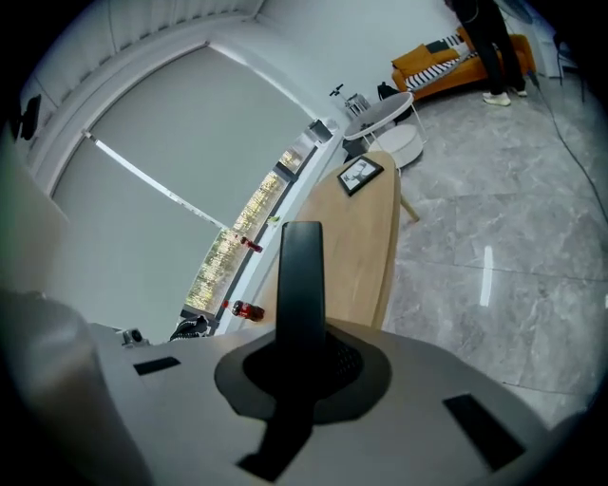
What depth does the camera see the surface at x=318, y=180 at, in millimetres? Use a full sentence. The surface at x=318, y=180 has a depth from the camera of 1334 mm.
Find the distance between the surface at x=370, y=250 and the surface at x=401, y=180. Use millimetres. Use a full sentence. The surface at x=370, y=250 and the surface at x=401, y=180 are 915 mm apart.
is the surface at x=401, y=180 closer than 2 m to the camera yes
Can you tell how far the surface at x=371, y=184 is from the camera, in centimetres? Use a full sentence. The surface at x=371, y=184 lies at roughly 41.2 cm from the camera.
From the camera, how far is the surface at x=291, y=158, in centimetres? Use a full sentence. The surface at x=291, y=158 has a depth from the camera of 158.4 cm.
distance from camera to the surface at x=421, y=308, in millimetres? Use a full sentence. The surface at x=421, y=308 has a depth from the camera of 485 mm.
